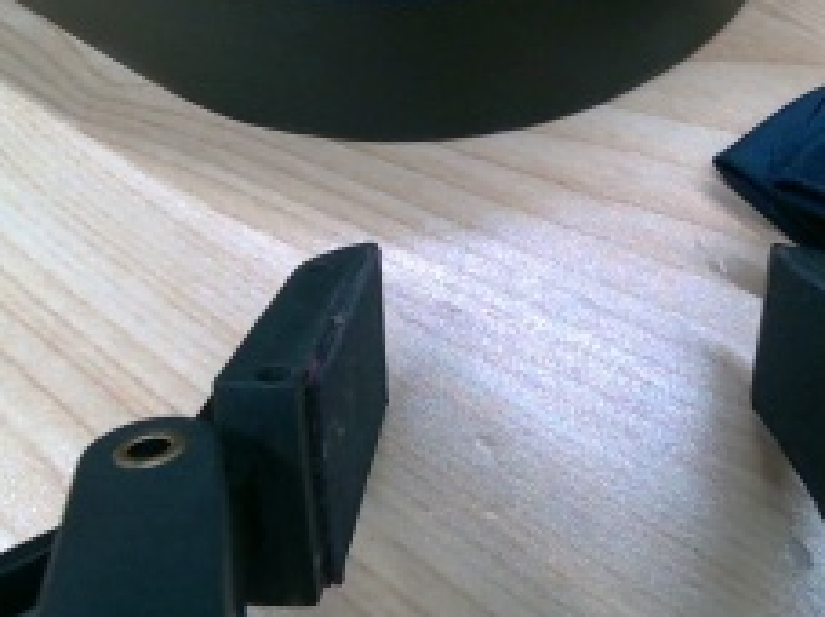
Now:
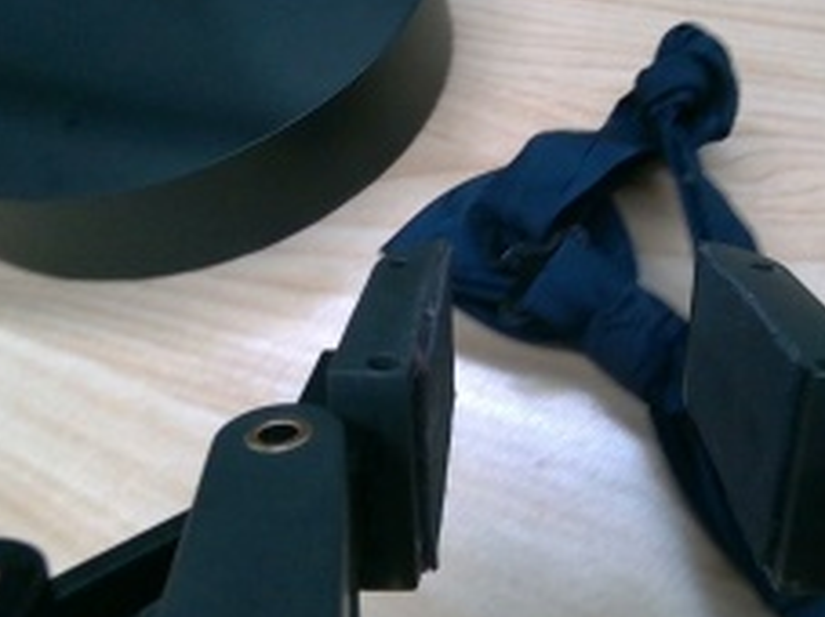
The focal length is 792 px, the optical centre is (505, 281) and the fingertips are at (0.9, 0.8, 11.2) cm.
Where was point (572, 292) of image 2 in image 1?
out of view
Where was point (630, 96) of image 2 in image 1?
out of view
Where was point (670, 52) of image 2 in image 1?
out of view
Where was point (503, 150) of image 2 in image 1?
out of view
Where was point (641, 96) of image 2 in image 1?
out of view
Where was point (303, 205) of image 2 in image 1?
[586, 76]
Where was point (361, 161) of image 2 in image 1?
[671, 31]
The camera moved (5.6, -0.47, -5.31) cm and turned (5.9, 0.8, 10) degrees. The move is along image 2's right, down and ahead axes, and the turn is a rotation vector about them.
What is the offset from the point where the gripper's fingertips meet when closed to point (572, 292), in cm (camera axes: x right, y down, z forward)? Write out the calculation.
Same point in image 1: out of view, so can't triangulate
Depth ~ 15.0 cm
Right of the camera = (x - centre x) * depth / focal length = (572 - 505) * 15.0 / 792 = 1.3 cm
Down from the camera = (y - centre y) * depth / focal length = (292 - 281) * 15.0 / 792 = 0.2 cm
Offset = (right, down, depth) - fingertips = (1.3, 0.2, 15.0) - (0.9, 0.8, 11.2) = (0.4, -0.6, 3.8) cm
Is that point where the fingertips would close? no
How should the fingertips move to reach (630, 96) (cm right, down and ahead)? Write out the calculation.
Same point in image 1: out of view, so can't triangulate
Depth ~ 16.9 cm
Right of the camera = (x - centre x) * depth / focal length = (630 - 505) * 16.9 / 792 = 2.7 cm
Down from the camera = (y - centre y) * depth / focal length = (96 - 281) * 16.9 / 792 = -3.9 cm
Offset = (right, down, depth) - fingertips = (2.7, -3.9, 16.9) - (0.9, 0.8, 11.2) = (1.8, -4.7, 5.7) cm
Is that point where the fingertips would close? no
